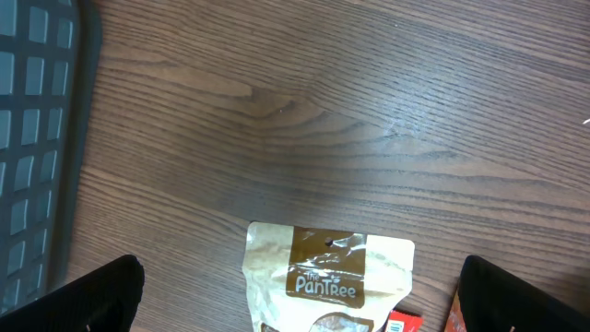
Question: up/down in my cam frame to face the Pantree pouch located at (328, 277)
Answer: Down, in the camera frame.

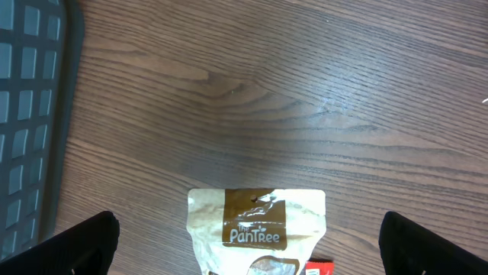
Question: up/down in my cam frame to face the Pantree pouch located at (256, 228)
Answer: Down, in the camera frame.

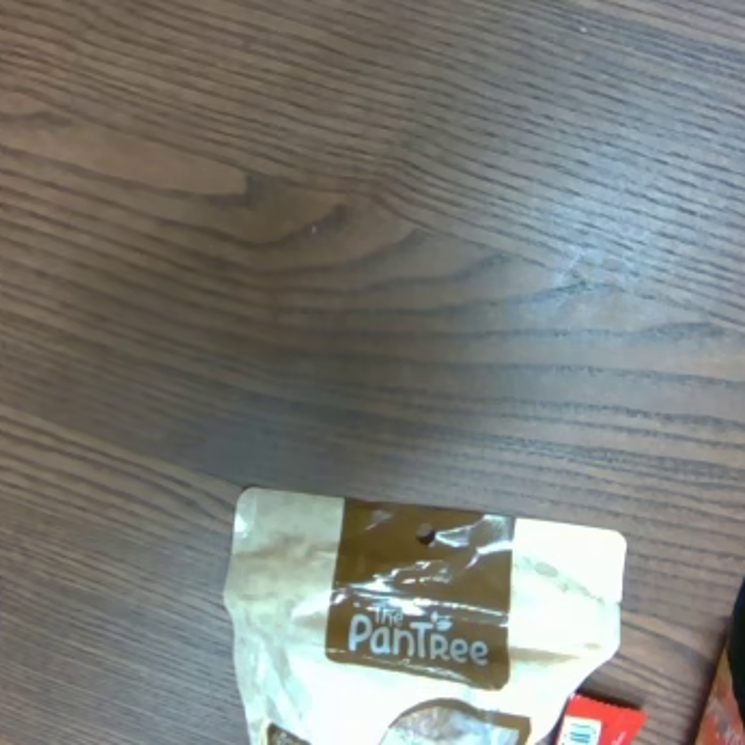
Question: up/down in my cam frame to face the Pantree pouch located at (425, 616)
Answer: Down, in the camera frame.

